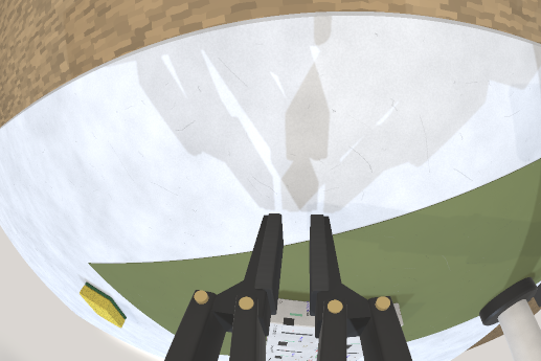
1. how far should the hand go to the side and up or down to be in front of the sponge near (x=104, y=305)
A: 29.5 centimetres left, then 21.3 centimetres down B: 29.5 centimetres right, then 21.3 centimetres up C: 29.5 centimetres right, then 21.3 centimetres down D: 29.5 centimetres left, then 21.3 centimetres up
A: 29.5 centimetres left, then 21.3 centimetres down
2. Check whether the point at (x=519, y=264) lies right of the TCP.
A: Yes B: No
A: Yes
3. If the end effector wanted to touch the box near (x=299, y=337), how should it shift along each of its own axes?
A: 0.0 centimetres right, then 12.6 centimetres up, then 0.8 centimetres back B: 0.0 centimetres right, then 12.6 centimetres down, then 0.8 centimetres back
B: 0.0 centimetres right, then 12.6 centimetres down, then 0.8 centimetres back
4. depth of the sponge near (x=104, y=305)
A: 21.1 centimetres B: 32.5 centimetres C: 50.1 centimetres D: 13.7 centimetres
A: 21.1 centimetres
